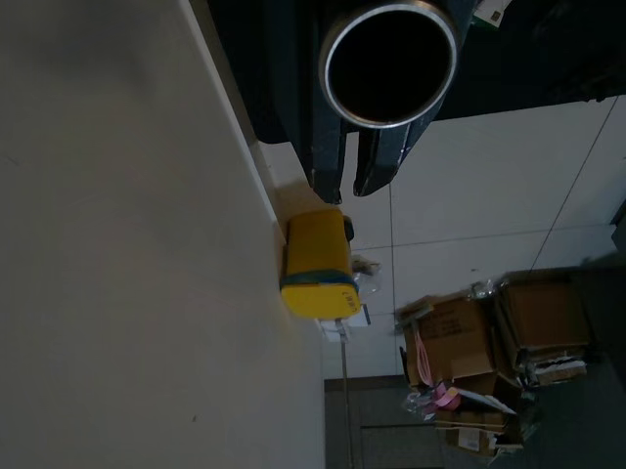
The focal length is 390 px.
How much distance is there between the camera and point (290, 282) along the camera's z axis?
3.478 feet

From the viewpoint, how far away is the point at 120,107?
0.471 metres

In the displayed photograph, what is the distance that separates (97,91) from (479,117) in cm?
81.3

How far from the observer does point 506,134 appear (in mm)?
958

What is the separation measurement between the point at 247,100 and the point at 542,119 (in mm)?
700

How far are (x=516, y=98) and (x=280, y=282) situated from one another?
739 mm

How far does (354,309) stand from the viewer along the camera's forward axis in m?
1.116

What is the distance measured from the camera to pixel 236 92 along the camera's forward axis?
85.7cm

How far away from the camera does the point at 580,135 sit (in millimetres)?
963

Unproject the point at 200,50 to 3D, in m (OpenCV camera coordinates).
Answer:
(-0.206, -0.344, 0.715)

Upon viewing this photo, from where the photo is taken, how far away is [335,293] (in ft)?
3.441

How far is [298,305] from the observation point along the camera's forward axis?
43.73 inches

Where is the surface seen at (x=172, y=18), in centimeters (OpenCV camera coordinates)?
(-22.6, -35.6, 63.1)

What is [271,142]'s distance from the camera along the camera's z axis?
97.9cm

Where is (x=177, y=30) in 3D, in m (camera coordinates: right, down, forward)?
(-0.224, -0.344, 0.648)

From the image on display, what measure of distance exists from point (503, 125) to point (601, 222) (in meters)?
0.595

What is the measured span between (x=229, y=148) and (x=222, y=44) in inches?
8.12
